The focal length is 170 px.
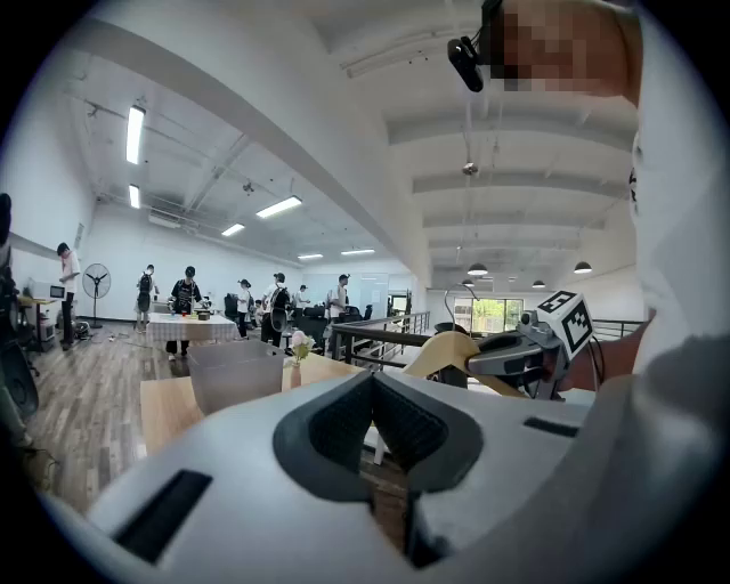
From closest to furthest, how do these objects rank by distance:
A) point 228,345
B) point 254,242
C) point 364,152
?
point 228,345
point 364,152
point 254,242

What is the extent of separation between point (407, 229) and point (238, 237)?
17.093 feet

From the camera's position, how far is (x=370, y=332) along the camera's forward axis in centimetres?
122.9

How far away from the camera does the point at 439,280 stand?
240.74 inches

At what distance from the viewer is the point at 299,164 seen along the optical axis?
0.984 meters

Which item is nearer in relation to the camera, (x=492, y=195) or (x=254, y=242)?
(x=492, y=195)

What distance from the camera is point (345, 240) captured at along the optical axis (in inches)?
238.83

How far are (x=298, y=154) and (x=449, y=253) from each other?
235.77 inches

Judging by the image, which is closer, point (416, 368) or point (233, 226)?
point (416, 368)

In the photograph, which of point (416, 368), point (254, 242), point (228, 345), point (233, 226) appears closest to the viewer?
point (416, 368)

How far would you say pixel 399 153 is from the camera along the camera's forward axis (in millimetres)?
2383

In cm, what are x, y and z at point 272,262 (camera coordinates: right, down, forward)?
(-364.0, -103.5, 610.3)

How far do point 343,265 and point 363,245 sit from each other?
3.306 feet

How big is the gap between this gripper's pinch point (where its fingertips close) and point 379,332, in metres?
1.121

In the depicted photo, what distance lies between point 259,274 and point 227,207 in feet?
8.666

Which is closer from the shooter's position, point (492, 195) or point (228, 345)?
point (228, 345)

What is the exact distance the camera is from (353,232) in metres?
5.459

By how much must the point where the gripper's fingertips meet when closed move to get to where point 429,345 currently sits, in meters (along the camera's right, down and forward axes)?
(0.076, 0.021, 0.108)

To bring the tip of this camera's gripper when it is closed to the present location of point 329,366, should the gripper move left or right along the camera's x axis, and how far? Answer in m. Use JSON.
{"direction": "left", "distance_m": 0.268}

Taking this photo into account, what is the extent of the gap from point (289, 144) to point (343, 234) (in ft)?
16.317

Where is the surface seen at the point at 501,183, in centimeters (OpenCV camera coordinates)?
(245.7, -195.4, 236.9)

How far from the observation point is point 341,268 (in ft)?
19.930

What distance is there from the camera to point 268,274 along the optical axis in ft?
19.689

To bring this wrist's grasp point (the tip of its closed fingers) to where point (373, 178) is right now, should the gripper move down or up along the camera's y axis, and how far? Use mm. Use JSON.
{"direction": "up", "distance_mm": 1291}

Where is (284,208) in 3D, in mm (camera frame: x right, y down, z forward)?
(-1442, -1437, 2697)

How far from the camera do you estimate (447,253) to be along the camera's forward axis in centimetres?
580.9

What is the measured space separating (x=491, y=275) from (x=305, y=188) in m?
6.394
